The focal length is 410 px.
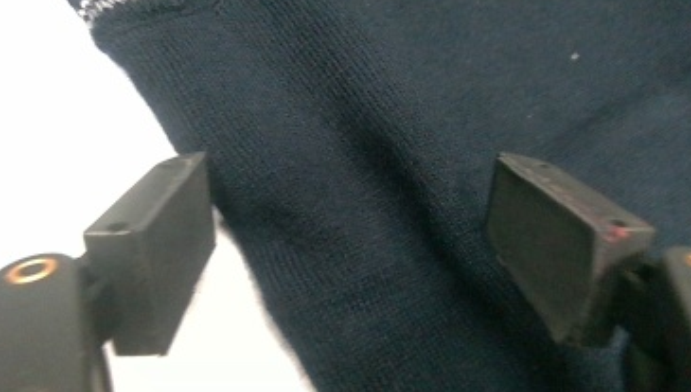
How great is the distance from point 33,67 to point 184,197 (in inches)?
3.67

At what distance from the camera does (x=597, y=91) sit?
18.0 cm

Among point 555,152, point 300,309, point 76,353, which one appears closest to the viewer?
point 76,353

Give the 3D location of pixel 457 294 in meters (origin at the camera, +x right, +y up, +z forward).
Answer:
(0.036, -0.032, 0.132)

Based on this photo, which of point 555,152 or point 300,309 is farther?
point 555,152

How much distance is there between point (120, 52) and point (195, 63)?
0.03m

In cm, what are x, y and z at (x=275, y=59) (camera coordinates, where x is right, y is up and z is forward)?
(-2.4, 4.6, 13.9)

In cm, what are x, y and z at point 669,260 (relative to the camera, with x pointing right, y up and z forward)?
(5.6, -1.1, 7.3)

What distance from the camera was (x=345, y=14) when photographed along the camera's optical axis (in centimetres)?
14.3

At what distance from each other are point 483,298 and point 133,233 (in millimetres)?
104

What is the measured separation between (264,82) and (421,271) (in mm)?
80

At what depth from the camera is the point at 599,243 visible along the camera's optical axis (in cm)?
7.7

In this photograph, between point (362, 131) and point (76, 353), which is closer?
point (76, 353)

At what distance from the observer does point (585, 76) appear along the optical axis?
18.1 centimetres

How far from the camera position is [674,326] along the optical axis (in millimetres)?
64

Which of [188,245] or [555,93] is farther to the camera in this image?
[555,93]

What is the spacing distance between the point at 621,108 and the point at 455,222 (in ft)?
0.35

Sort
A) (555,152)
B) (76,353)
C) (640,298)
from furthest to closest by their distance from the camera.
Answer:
1. (555,152)
2. (640,298)
3. (76,353)

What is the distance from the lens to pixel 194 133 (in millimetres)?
121

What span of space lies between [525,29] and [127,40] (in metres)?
0.16

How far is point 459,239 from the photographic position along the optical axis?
0.13 metres

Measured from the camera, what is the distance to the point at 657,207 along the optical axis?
0.17 m

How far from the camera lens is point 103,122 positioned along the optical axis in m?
0.13
